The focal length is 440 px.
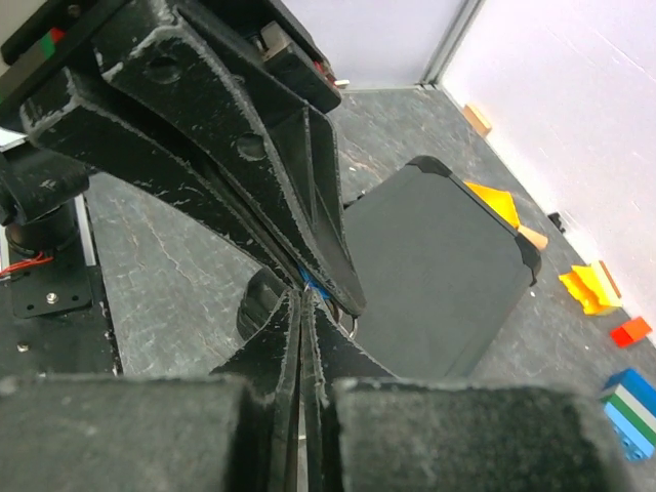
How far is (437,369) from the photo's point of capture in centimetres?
41.5

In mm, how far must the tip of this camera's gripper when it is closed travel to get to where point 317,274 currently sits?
10

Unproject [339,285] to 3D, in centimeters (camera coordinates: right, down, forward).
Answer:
(0.4, 1.4, 15.9)

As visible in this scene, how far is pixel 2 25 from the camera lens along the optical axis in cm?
10.1

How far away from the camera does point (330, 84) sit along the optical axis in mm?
167

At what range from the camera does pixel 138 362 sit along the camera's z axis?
430 mm

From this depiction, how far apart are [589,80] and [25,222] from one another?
79.3cm

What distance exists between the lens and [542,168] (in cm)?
80.7

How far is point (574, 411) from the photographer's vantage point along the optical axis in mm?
33

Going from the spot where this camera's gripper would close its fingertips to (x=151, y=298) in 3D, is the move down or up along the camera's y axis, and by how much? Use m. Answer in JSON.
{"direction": "down", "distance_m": 0.040}

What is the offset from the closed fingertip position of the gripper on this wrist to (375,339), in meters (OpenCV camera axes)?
(0.052, 0.069, 0.260)

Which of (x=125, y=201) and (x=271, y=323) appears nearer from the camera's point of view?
(x=271, y=323)

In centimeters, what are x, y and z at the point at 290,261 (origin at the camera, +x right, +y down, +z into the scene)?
(-1.3, 0.6, 15.4)

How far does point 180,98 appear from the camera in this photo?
10.7cm

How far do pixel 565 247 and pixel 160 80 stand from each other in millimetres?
772

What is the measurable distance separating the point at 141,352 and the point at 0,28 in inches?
15.25

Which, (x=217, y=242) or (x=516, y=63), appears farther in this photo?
(x=516, y=63)

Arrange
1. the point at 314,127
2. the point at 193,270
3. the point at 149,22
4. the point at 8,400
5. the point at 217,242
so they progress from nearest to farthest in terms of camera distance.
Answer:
the point at 8,400, the point at 149,22, the point at 314,127, the point at 193,270, the point at 217,242

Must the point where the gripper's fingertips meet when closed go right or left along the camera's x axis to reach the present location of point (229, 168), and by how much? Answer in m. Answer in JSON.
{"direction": "left", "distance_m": 0.020}

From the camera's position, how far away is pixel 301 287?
0.157 m

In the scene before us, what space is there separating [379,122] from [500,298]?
1.375 ft

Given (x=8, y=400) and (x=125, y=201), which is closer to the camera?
(x=8, y=400)

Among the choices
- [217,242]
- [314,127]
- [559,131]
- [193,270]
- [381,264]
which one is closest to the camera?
[314,127]

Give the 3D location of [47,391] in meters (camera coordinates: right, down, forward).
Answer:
(-0.021, 0.011, 0.032)

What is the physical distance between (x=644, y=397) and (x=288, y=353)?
2.099 ft

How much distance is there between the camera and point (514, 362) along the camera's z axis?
0.573 meters

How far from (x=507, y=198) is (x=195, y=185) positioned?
0.667 metres
